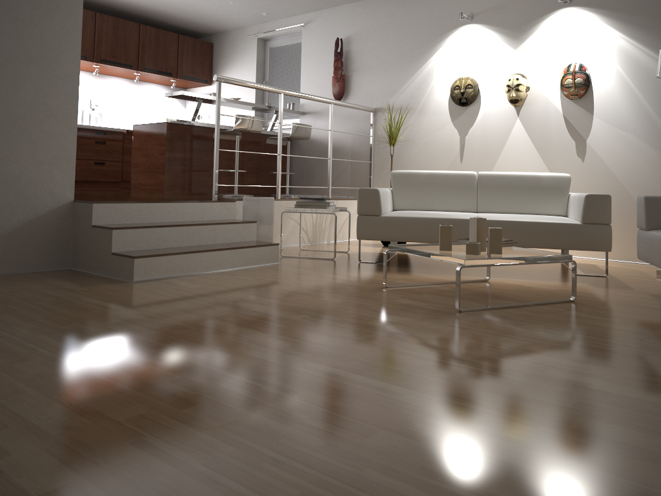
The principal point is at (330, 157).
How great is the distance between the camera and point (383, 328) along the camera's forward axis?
236 cm

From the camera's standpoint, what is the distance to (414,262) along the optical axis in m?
4.46

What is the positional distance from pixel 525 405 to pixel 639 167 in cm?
389

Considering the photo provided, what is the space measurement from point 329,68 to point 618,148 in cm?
343

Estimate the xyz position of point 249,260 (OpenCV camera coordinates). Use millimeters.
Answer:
(-571, 726, 3984)

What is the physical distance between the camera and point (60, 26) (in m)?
3.72

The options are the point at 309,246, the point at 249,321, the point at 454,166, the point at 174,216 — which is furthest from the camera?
the point at 454,166

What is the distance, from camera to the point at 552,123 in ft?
17.3

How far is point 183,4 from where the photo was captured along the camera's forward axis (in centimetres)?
704

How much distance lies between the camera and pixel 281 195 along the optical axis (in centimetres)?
646

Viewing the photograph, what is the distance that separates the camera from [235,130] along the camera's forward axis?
584cm

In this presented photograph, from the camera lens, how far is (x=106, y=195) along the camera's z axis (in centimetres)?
510

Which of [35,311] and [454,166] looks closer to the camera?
[35,311]

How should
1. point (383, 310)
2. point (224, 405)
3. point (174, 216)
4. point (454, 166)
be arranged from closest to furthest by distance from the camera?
point (224, 405) < point (383, 310) < point (174, 216) < point (454, 166)

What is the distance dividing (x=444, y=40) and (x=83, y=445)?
17.8 feet

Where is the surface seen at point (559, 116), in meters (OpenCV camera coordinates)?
(2.12, -0.38, 5.22)

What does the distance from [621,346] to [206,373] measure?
1.56 m

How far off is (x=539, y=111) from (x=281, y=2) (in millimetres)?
3322

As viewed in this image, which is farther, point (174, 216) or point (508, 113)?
point (508, 113)

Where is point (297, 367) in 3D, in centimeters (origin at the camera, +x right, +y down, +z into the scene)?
(-11, 68, 183)

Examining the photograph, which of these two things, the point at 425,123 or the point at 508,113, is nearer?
the point at 508,113

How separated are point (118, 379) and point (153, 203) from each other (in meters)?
2.39

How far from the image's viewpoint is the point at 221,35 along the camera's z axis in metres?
8.37
